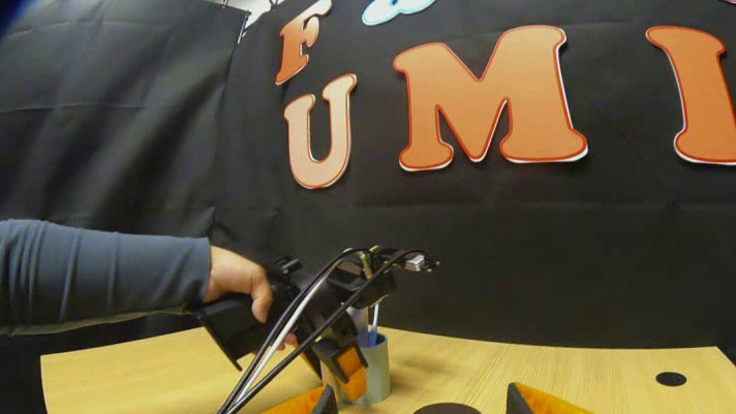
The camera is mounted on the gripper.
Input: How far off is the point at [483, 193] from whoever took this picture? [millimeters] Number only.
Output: 560
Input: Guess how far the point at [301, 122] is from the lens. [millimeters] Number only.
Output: 856
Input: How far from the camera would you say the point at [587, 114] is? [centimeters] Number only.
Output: 42.3
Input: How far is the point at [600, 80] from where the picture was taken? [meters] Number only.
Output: 0.402
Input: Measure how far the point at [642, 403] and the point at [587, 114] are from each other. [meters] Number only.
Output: 0.494
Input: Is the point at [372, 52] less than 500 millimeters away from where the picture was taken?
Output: No
